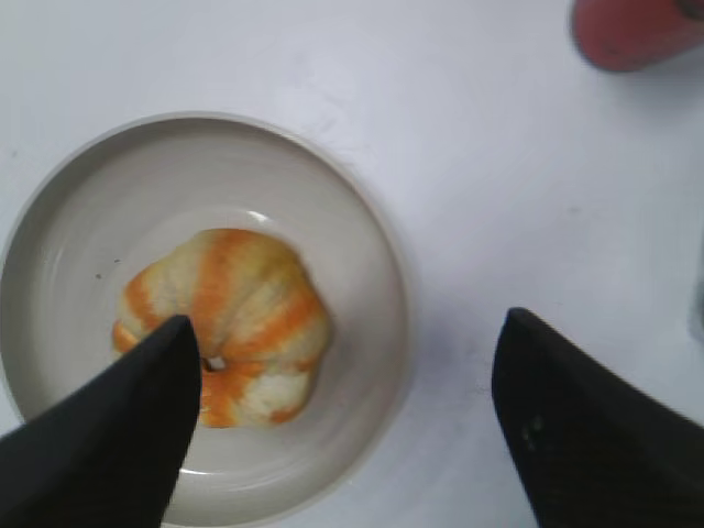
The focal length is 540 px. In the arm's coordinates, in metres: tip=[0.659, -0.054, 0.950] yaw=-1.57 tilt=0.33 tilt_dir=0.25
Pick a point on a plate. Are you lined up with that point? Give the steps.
Plate: at (363, 253)
Spot straight below the gripper: (369, 260)
Gap right in the picture ≈ -0.003 m
Gap up in the picture ≈ 0.004 m
Picture right, in the arm's axes = (cos(yaw), sin(yaw)) = (cos(-1.57), sin(-1.57)) = (0.001, -1.000)
Picture up, in the arm's axes = (-sin(yaw), cos(yaw)) = (1.000, 0.001)
Move = gap right × picture right + gap up × picture up = -0.003 × (0.001, -1.000) + 0.004 × (1.000, 0.001) = (0.004, 0.003) m
New position = tip + move = (0.659, -0.054) + (0.004, 0.003) = (0.663, -0.051) m
Length of the move = √(0.004² + 0.003²) = 0.005 m
Lined up (within 0.02 m)? 0.005 < 0.02, so yes
